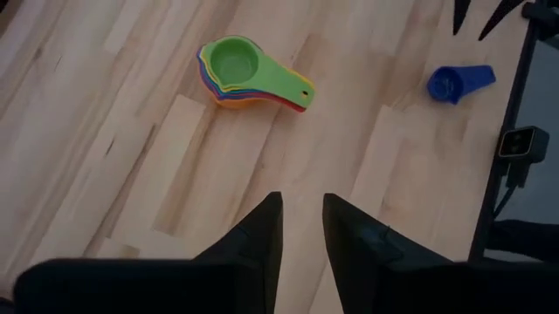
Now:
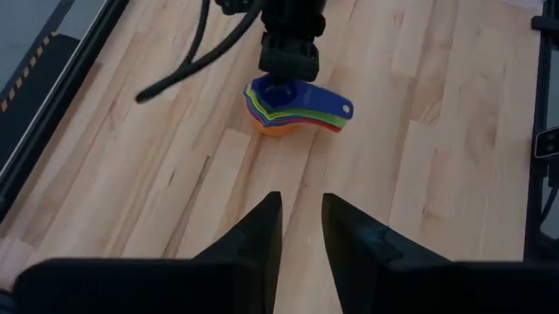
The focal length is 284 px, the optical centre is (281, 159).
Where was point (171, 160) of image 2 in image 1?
[111, 125]
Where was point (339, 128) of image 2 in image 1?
[303, 108]
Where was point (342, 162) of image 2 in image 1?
[304, 144]
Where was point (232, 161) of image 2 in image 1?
[183, 133]
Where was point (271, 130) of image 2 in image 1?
[226, 103]
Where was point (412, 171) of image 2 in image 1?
[376, 159]
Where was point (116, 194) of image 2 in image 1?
[43, 159]
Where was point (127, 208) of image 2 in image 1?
[56, 176]
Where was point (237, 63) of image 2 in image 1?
[196, 16]
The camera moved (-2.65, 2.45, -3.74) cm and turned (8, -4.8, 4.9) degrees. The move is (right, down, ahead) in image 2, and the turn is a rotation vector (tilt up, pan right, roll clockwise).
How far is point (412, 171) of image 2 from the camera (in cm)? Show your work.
Same point in image 1: (376, 159)
Lens distortion: small
Without the rotation = (376, 159) rotated by (-8, 4.8, -4.9) degrees = (406, 190)
Disparity in y = 190 - 171 = 19 px
Pixels from centre = 190 - 159 = 31 px
Depth = (focal length × move down - pixels from centre × move ahead) / disparity = (284 × 2.45 - 31 × (-3.74)) / 19 = (695.8 - (-115.94)) / 19 = 811.74 / 19 = 42.7 cm
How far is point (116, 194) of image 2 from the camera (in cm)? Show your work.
Same point in image 1: (43, 159)
Lens distortion: small
Without the rotation = (43, 159) rotated by (-8, 4.8, -4.9) degrees = (80, 216)
Disparity in x = 80 - 116 = -36 px
Pixels from centre = 80 - 281 = -201 px
Depth = (focal length × move right - pixels from centre × move ahead) / disparity = (284 × (-2.65) - (-201) × (-3.74)) / (-36) = (-752.6 - 751.74) / (-36) = -1504.34 / (-36) = 41.8 cm
